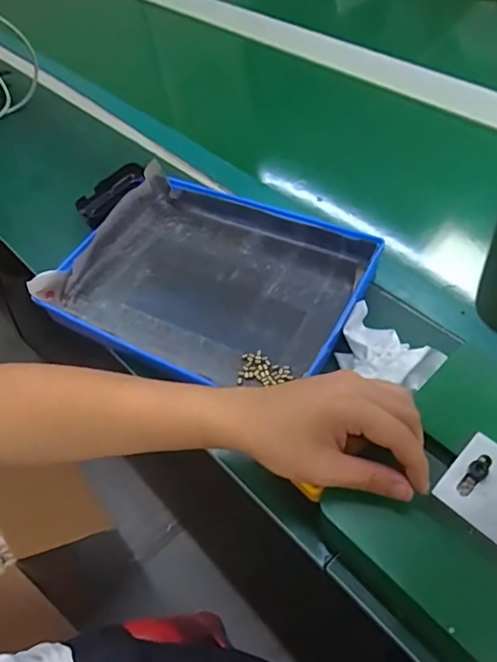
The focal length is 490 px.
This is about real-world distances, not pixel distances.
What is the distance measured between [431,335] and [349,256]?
129 mm

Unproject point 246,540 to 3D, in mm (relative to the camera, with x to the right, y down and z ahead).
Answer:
(-6, 487, 1135)

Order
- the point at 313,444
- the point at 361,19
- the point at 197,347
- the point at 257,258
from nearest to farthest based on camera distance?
the point at 313,444 < the point at 197,347 < the point at 257,258 < the point at 361,19

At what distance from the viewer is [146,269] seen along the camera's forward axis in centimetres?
58.7

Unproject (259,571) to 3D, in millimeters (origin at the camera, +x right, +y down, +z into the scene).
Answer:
(24, 545, 1108)

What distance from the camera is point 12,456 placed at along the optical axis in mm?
371

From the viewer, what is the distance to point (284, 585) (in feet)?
3.59

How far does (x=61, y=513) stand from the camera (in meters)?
1.12

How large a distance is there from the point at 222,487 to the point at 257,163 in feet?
6.28

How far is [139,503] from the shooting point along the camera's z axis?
1151 mm

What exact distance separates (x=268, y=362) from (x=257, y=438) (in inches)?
6.12

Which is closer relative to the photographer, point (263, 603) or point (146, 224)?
point (146, 224)

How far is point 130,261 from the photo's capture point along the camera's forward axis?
60.0 centimetres

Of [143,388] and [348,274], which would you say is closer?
[143,388]

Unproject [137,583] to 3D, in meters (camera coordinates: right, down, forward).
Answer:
(-0.236, 0.534, 1.036)

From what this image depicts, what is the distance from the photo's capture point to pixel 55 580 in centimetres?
84.6

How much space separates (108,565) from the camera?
3.069 ft

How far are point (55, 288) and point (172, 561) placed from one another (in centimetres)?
81.6

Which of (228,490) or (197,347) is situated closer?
(197,347)

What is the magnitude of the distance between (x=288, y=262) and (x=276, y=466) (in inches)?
11.55

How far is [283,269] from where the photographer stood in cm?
56.2

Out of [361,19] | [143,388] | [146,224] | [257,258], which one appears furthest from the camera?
[361,19]

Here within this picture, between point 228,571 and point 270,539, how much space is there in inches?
4.66
